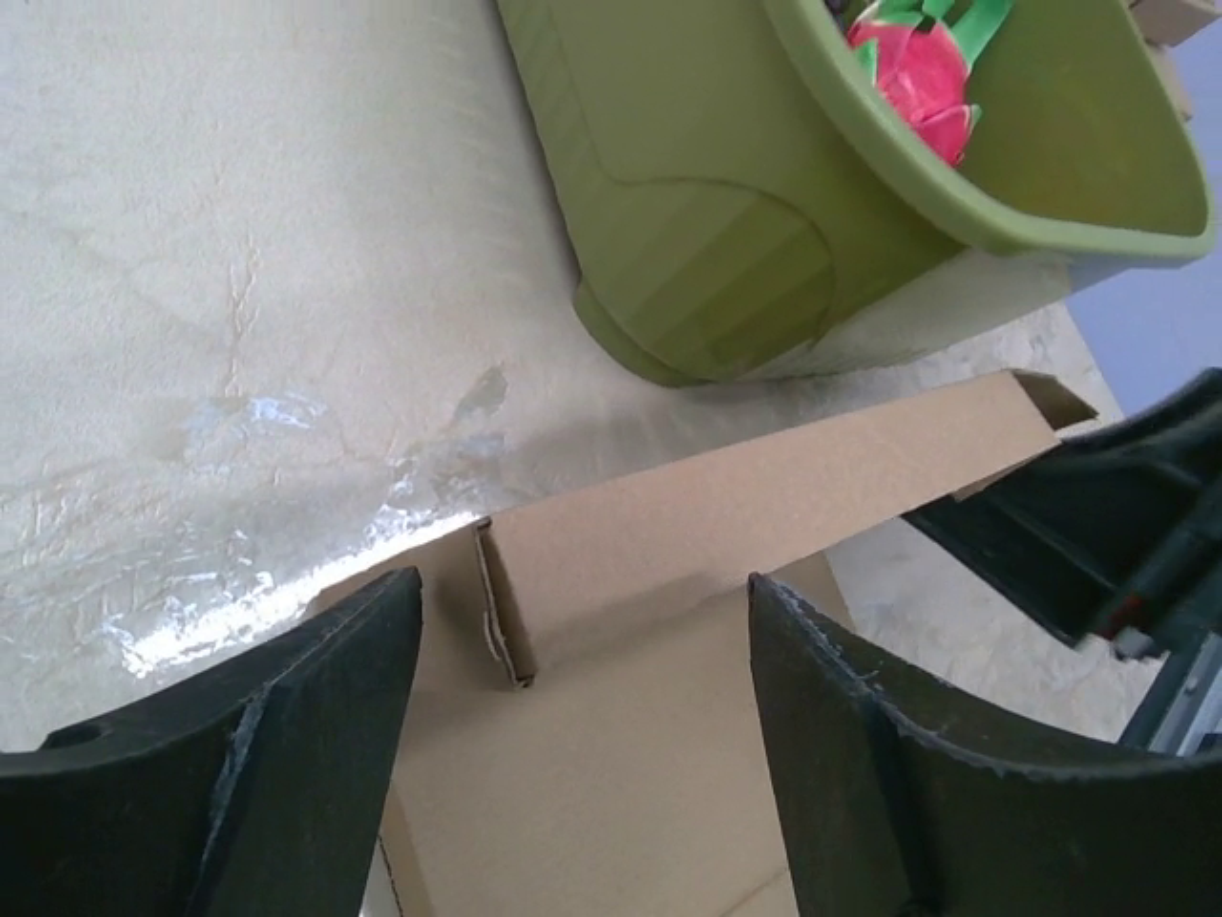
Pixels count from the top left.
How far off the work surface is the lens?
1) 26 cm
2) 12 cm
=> 1
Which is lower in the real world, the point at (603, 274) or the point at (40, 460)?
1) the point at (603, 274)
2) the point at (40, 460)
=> 2
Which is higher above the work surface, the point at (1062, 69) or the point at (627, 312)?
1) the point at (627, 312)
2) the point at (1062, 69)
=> 2
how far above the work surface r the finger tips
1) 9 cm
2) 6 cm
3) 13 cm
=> 3
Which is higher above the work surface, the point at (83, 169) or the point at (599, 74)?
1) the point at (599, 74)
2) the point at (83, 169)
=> 1
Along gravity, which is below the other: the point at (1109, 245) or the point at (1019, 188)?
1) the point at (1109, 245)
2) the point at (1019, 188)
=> 2
